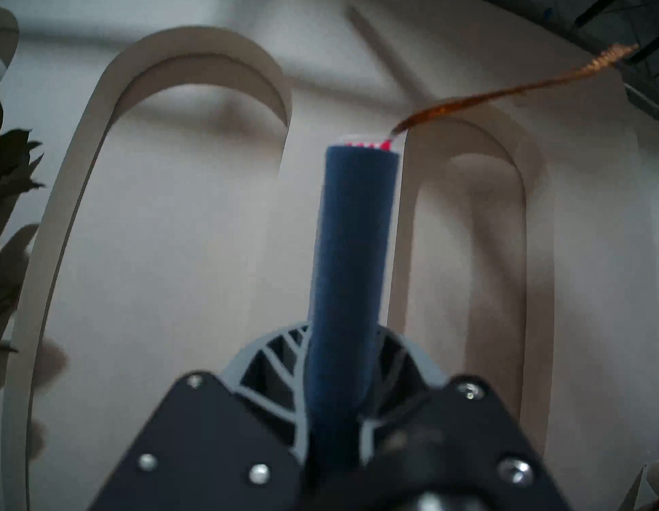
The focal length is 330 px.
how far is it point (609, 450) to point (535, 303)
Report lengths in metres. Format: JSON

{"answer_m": 0.83}

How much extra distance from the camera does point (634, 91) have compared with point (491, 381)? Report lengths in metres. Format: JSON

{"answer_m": 0.60}

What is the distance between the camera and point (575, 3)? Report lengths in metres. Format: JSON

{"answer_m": 2.67}

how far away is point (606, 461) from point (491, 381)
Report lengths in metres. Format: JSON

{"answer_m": 0.74}

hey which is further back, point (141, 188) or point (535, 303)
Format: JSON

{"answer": "point (535, 303)"}

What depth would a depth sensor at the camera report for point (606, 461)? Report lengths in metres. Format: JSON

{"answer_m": 1.31}

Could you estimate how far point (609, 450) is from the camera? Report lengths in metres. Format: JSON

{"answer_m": 1.32}

